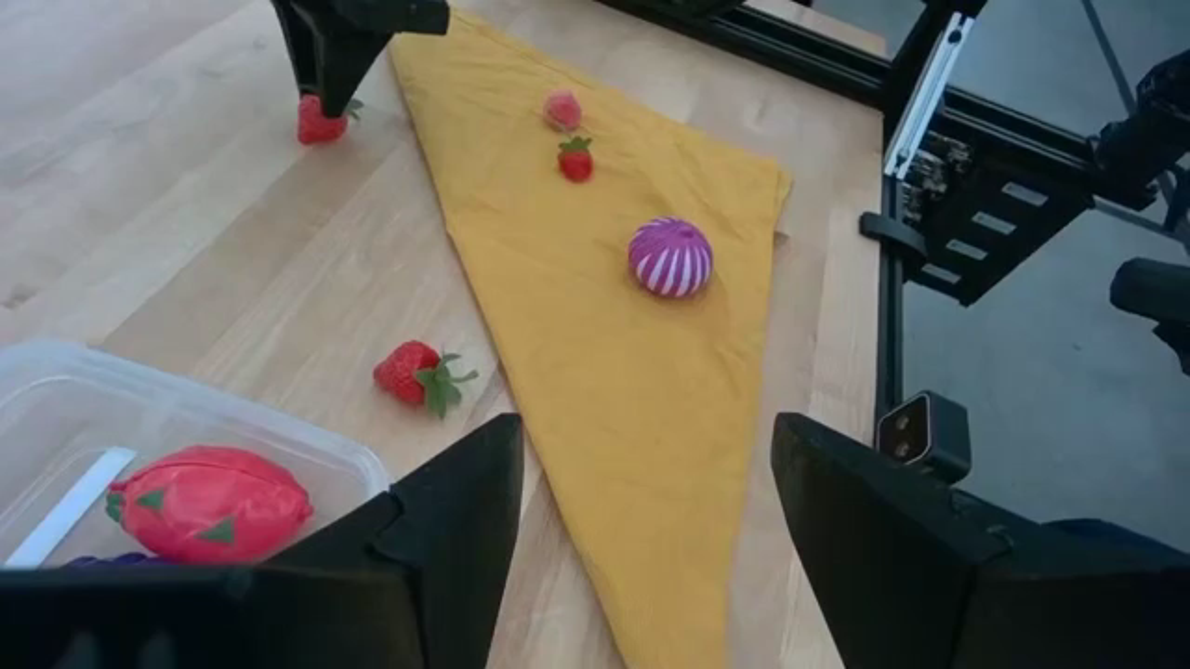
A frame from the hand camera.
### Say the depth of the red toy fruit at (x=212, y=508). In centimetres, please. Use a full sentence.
The depth of the red toy fruit at (x=212, y=508) is 22.9 centimetres.

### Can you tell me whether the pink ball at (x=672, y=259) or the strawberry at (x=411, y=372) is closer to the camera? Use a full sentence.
In this photo, of the pink ball at (x=672, y=259) and the strawberry at (x=411, y=372), the one closer to the camera is the strawberry.

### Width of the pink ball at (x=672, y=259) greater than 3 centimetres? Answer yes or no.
yes

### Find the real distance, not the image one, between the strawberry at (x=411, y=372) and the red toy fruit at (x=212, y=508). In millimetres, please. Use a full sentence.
A straight line from the strawberry at (x=411, y=372) to the red toy fruit at (x=212, y=508) would be 105 millimetres long.

